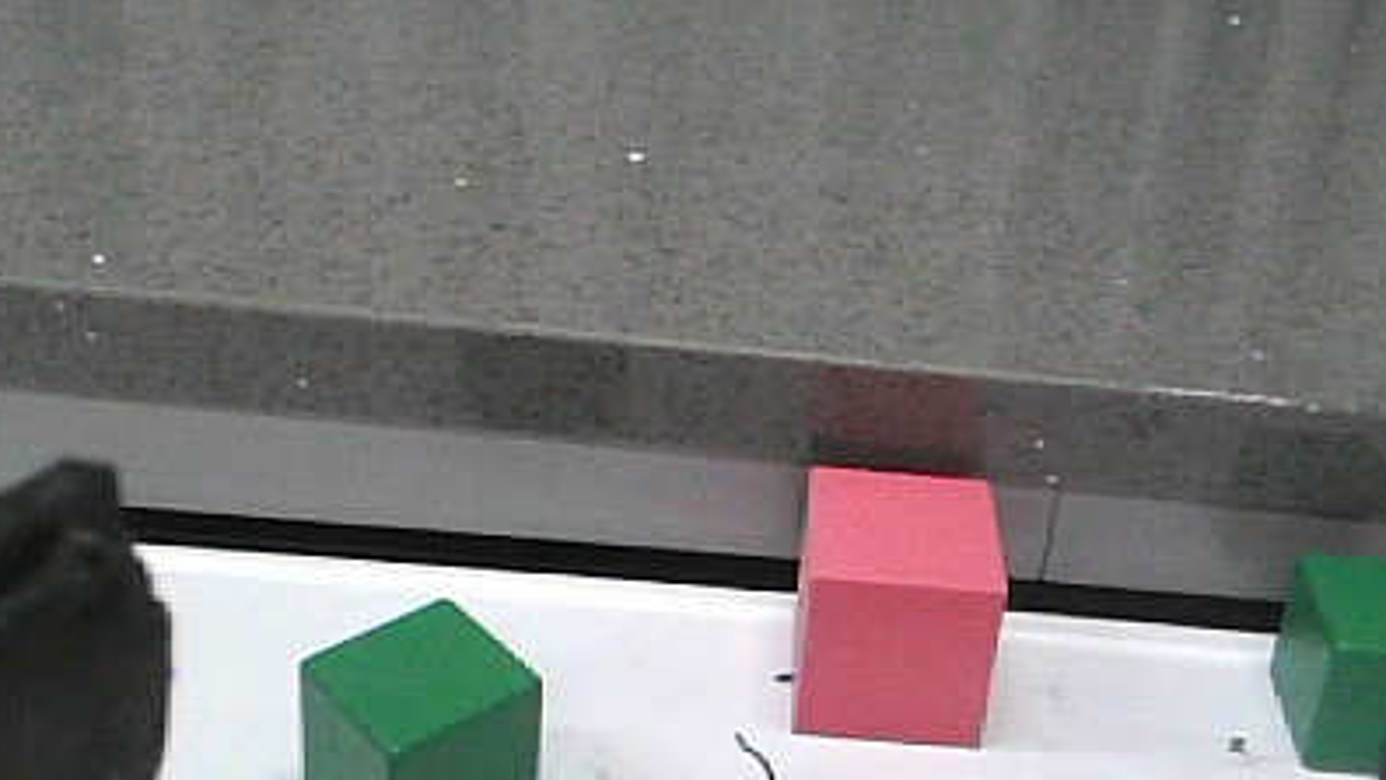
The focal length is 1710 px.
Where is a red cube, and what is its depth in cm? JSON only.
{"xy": [901, 585], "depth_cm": 50.8}
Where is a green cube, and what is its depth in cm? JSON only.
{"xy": [418, 715], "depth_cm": 45.6}
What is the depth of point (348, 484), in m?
0.587
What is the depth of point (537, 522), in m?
0.595
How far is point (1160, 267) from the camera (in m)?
0.647
